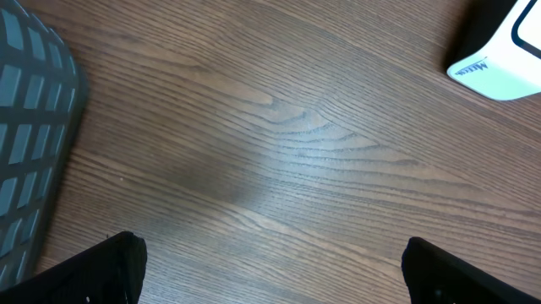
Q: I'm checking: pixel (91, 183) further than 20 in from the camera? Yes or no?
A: no
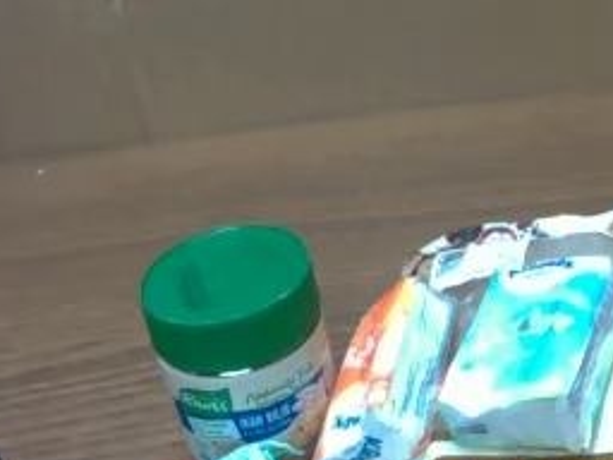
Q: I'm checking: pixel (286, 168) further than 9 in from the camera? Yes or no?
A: yes
